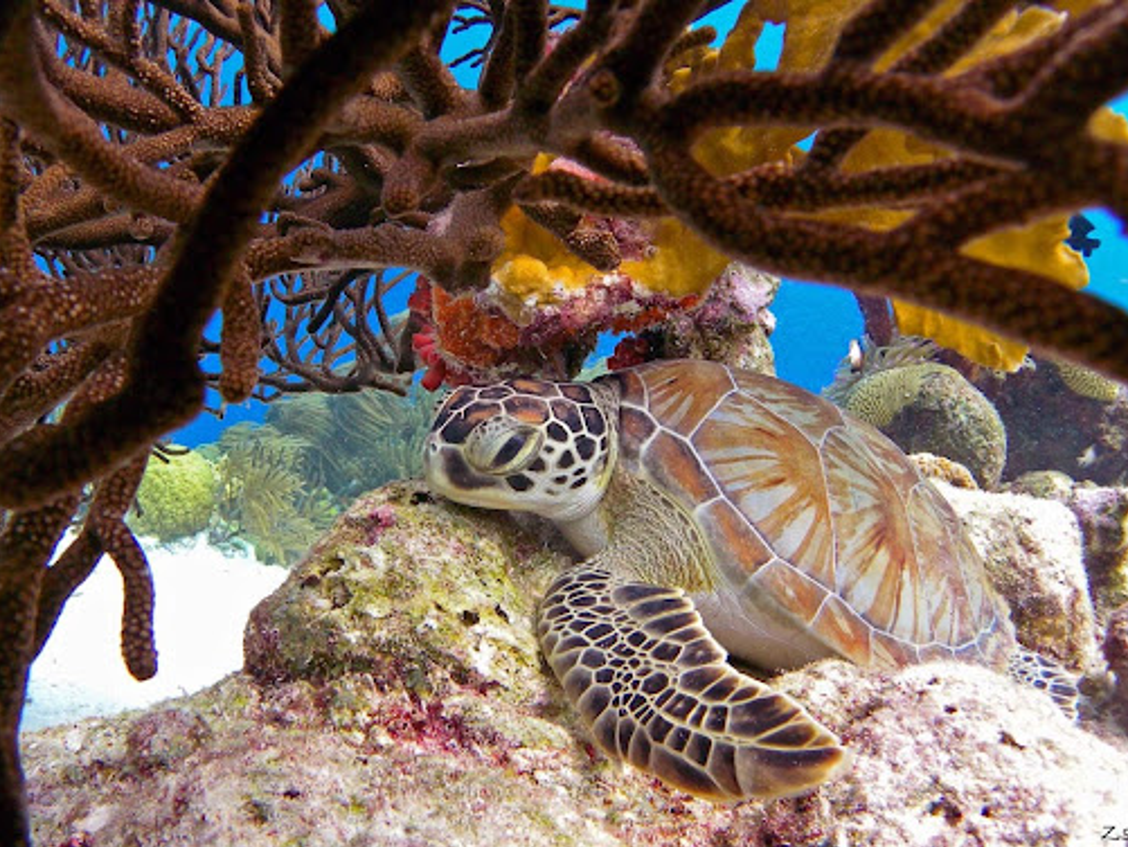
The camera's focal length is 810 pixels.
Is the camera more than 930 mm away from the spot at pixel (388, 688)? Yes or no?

No

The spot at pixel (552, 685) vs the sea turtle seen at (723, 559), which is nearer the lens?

The spot at pixel (552, 685)

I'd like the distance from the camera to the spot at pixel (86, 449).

Roughly 300 mm

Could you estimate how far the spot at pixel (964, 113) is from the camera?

Roughly 280 mm

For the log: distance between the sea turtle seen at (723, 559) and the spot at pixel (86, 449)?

Roughly 532 mm

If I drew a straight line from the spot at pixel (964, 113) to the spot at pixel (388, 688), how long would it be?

Roughly 451 mm

